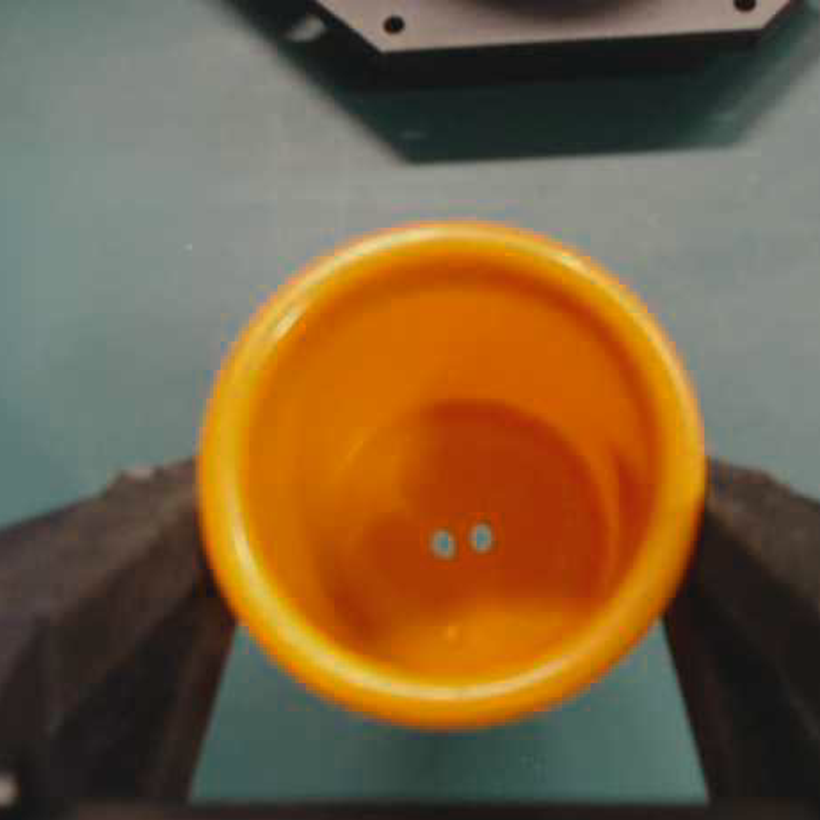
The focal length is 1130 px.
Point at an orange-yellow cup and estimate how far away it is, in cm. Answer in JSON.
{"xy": [454, 452], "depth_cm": 15.8}
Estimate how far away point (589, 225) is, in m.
0.234
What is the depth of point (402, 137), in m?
0.243
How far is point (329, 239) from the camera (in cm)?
23.7
